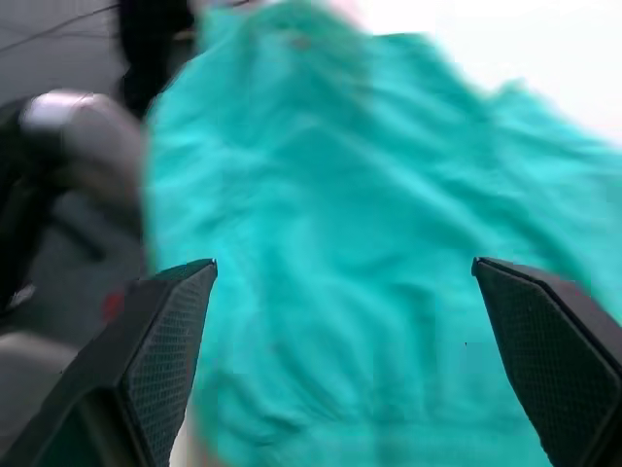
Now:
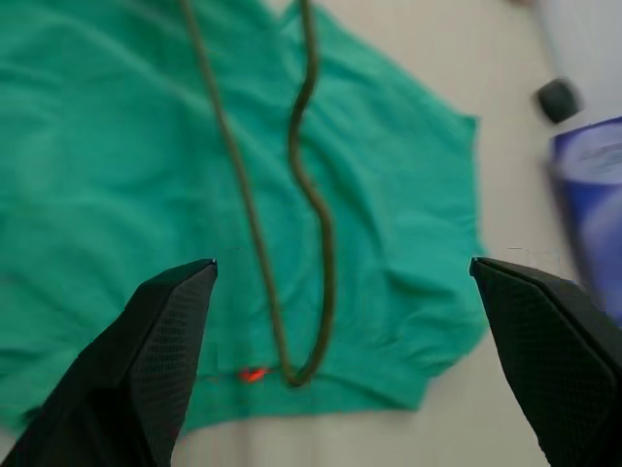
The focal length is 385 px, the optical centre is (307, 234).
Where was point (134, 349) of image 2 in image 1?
on the gripper
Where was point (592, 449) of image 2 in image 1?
on the gripper
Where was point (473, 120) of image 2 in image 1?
out of view
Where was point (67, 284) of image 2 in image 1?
[316, 361]
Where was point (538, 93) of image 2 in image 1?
out of view
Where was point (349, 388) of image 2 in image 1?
out of view
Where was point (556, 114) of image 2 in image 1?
out of view
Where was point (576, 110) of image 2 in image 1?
out of view
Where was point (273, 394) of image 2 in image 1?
out of view
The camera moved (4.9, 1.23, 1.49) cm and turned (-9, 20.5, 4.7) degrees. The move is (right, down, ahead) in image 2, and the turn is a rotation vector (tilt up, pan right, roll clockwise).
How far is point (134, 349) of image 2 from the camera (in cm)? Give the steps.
Match in image 1: it moves with the camera, so can't triangulate
Depth by eye ≈ 6.2 cm
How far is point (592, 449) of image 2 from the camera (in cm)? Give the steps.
Match in image 1: it moves with the camera, so can't triangulate
Depth by eye ≈ 6.1 cm
